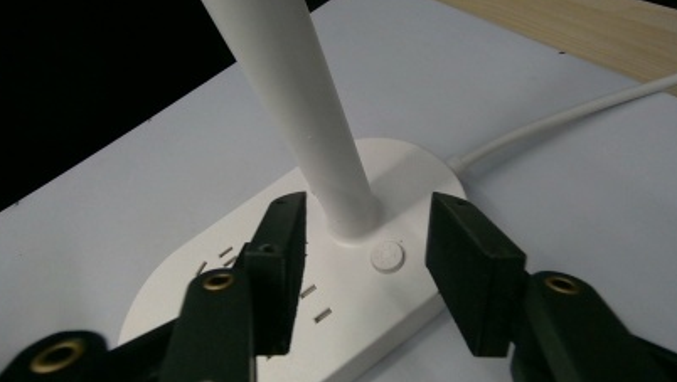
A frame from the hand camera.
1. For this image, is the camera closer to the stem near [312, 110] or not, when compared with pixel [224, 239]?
Yep
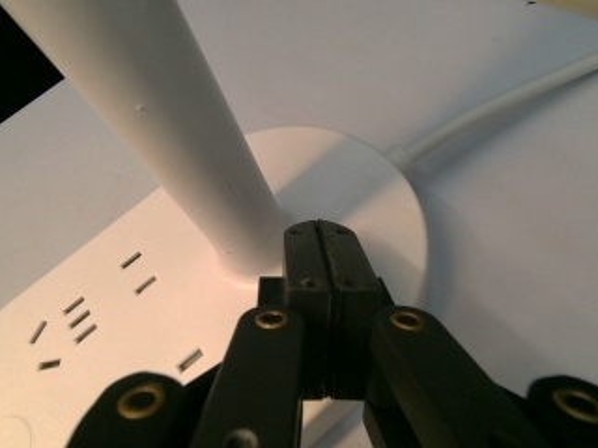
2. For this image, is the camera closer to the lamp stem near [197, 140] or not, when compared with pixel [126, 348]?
Yep
